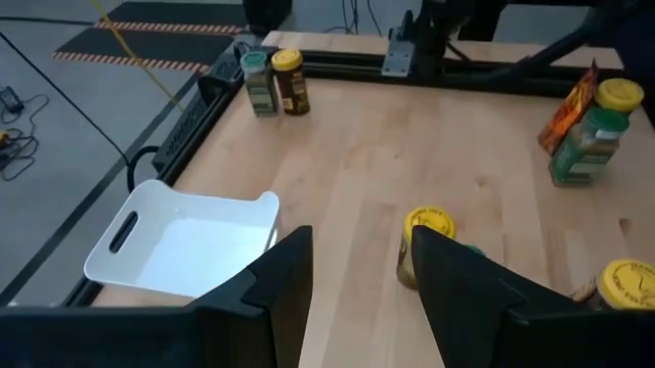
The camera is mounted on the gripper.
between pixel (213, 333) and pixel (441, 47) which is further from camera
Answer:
pixel (441, 47)
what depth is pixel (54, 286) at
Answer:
136.8 centimeters
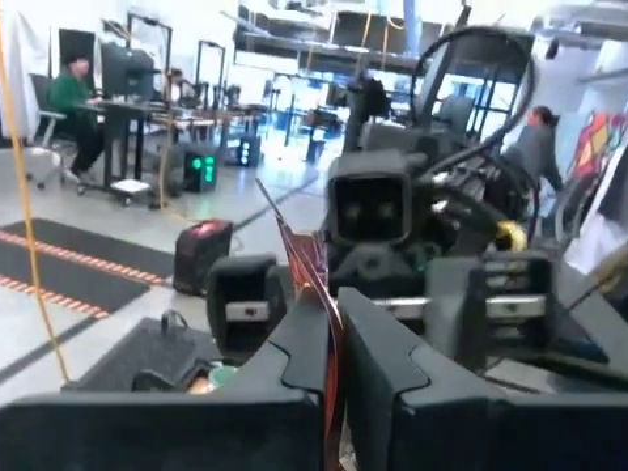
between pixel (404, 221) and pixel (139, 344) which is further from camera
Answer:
pixel (139, 344)
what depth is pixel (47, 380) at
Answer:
175.9 centimeters
